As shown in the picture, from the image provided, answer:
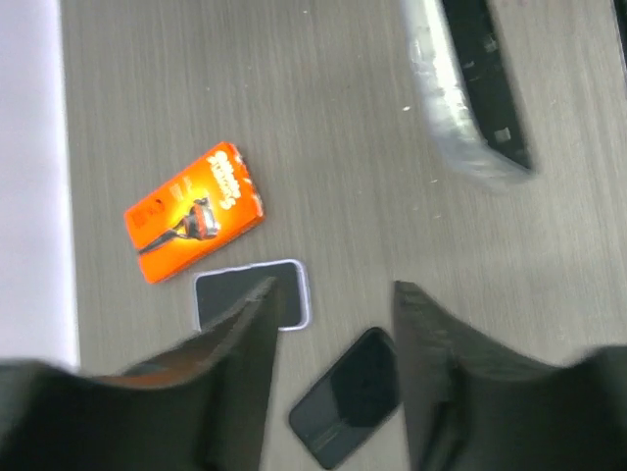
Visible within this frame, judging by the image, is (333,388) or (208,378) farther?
(333,388)

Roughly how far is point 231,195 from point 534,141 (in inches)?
12.61

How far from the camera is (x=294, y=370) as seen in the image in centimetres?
46.7

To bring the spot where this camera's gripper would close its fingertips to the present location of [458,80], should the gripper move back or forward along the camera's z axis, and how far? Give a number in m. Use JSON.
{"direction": "back", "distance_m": 0.044}

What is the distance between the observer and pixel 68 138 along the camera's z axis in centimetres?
66.4

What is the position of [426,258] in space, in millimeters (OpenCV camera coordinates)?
(111, 22, 406)

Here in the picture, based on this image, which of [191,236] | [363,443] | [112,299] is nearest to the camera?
[363,443]

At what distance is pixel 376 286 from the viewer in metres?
0.428

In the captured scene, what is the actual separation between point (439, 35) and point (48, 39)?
30.37 inches

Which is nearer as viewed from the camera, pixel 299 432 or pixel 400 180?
pixel 400 180

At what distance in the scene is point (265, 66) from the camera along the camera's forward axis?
506 mm

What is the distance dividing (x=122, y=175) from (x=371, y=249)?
0.378m

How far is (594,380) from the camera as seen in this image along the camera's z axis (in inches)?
1.55

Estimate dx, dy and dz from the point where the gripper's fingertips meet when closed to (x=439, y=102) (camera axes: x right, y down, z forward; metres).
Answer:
(0.022, -0.053, -0.042)

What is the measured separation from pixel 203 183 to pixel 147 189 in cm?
11.8

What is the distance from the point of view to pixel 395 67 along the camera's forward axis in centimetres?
43.1

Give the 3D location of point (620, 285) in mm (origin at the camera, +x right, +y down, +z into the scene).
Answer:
(256, 41, 329)

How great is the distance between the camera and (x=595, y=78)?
1.132ft

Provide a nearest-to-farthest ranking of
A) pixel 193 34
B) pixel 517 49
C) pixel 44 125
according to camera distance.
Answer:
pixel 517 49 < pixel 193 34 < pixel 44 125

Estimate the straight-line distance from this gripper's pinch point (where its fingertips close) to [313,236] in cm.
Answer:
31.7

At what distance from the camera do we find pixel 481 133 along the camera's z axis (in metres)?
0.108

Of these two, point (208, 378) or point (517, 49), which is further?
point (517, 49)

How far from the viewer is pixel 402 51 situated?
427mm

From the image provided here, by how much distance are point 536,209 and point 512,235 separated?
3.1 cm

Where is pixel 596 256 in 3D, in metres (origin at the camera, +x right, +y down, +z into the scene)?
(0.241, 0.018, 0.339)

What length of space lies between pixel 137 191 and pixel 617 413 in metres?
0.618

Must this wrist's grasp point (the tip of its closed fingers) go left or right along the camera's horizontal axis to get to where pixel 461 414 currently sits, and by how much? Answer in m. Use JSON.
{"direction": "right", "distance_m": 0.017}
